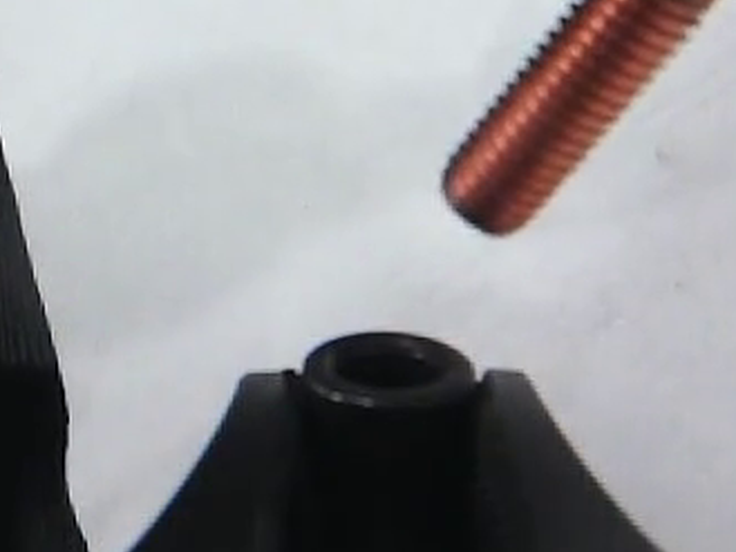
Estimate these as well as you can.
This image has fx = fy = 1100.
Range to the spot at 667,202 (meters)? 0.305 m
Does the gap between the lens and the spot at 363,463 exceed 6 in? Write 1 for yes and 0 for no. 0
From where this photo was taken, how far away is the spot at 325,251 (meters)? 0.357 m
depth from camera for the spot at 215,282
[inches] 14.7 in
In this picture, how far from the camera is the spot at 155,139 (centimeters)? 42.7 cm
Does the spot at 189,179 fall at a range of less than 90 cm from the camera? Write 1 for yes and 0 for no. 1
